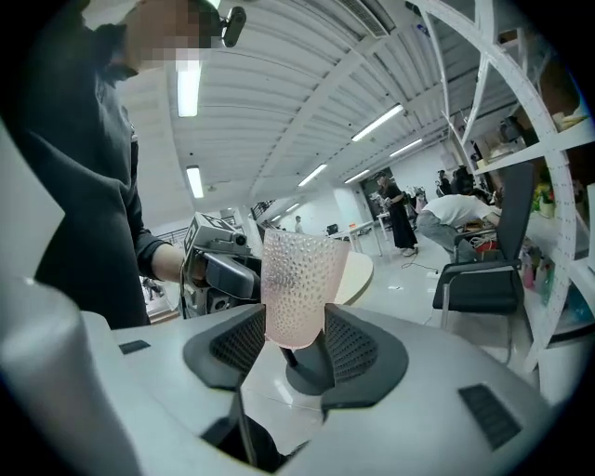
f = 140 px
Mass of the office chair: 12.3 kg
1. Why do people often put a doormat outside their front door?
It lets people wipe dirt and water off their shoes before they come inside.
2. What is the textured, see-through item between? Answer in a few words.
the two black gripper fingers
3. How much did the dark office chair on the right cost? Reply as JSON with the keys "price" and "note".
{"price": null, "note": "The photo can't show what the chair cost."}
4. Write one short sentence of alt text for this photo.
A fisheye view of a gripper holding a pinkish translucent cup in a bright white workshop with several people around.
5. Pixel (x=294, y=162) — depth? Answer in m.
3.99 m
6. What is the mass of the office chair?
The office chair has a mass of 12.3 kg.
